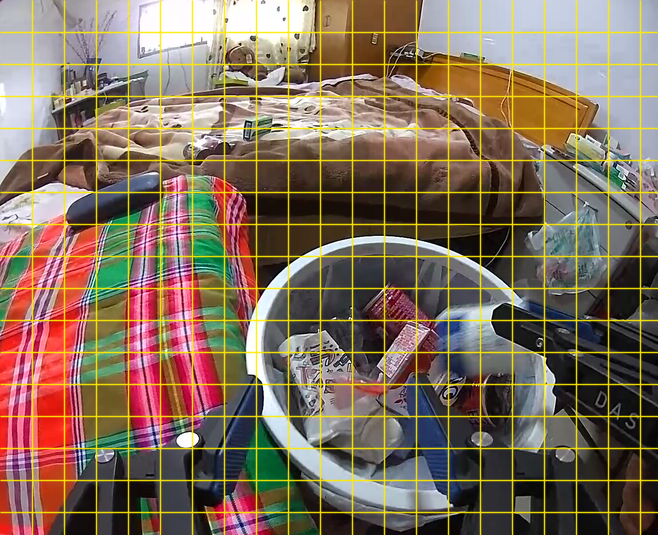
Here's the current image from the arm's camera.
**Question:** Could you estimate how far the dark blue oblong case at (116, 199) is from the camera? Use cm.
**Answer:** The z-distance from the camera to the dark blue oblong case at (116, 199) is 31.1 centimeters.

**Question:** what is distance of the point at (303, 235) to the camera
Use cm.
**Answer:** Relative to the camera, the point at (303, 235) sits at a depth of 64.9 centimeters.

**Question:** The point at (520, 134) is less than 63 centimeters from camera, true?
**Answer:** No

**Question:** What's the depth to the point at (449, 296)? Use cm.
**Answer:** The point at (449, 296) appears at a camera distance of 29.5 centimeters.

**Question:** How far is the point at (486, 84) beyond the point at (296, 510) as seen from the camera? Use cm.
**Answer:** Along the depth axis, the point at (486, 84) lies beyond the point at (296, 510) by 105.0 centimeters.

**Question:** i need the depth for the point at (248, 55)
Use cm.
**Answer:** The camera is separated from the point at (248, 55) by 193.6 centimeters.

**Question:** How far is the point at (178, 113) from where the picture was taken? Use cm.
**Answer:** From the viewpoint of this photo, the point at (178, 113) is 108.3 centimeters away.

